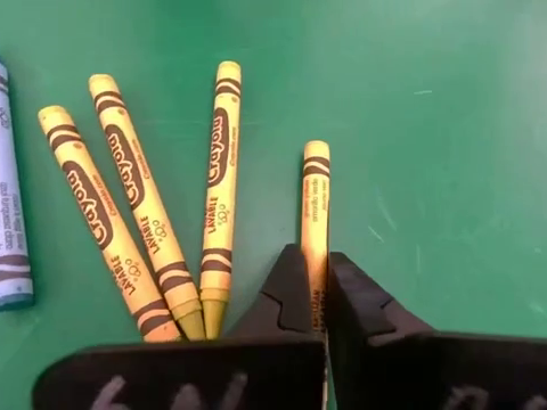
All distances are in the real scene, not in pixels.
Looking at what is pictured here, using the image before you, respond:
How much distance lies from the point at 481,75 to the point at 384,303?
0.149 m

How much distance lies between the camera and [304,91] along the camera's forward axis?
15.1 cm

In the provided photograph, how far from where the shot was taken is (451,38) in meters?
0.183

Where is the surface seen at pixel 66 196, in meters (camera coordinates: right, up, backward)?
(-0.062, 0.003, -0.112)

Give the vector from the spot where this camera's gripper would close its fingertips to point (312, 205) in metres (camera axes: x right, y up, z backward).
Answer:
(0.001, 0.019, -0.012)

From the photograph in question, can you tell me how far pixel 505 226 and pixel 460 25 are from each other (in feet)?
0.370

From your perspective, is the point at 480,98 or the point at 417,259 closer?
the point at 417,259

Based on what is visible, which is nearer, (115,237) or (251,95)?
(115,237)

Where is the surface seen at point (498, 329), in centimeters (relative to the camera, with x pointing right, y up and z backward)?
(7.3, -4.1, -11.9)

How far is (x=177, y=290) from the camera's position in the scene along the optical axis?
3.92 inches

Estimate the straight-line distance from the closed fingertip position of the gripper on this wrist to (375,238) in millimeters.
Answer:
30

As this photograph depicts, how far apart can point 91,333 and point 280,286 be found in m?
0.056

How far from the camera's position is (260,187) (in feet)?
0.420

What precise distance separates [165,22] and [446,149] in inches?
4.84

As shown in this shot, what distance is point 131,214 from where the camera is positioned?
0.113 meters

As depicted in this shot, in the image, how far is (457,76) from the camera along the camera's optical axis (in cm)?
17.1

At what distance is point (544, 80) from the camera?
17.8cm

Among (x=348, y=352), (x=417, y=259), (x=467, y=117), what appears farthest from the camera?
(x=467, y=117)

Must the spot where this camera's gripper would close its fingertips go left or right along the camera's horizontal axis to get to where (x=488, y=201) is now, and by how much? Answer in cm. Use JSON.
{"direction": "right", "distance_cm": 7.1}

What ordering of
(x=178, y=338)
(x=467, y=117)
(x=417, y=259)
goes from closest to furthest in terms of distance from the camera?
1. (x=178, y=338)
2. (x=417, y=259)
3. (x=467, y=117)

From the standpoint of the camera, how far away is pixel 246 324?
65 millimetres

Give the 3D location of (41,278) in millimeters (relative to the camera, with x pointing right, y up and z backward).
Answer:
(-64, -20, -102)

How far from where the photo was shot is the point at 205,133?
0.131 metres

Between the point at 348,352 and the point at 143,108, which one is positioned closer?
the point at 348,352

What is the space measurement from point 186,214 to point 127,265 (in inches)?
0.99

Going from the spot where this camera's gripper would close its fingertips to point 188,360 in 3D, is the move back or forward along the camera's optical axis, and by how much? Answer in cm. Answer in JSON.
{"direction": "back", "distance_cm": 7.3}

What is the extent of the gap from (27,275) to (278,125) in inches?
3.66
